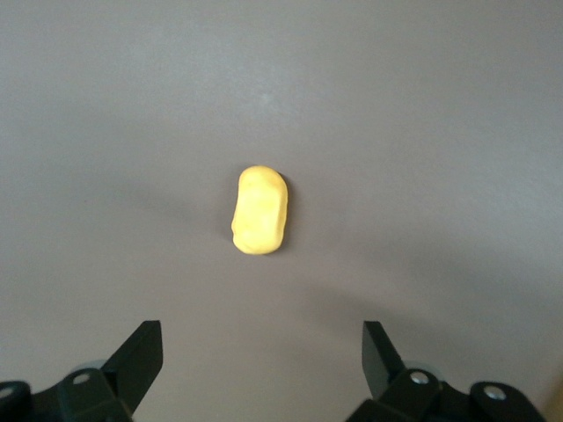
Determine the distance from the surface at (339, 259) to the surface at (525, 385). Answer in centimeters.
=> Best guess: 23.6 cm.
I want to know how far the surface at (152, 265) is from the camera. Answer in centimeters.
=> Depth: 40.6 cm.
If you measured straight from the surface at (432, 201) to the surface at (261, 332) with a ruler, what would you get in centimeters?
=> Approximately 23.7 cm.
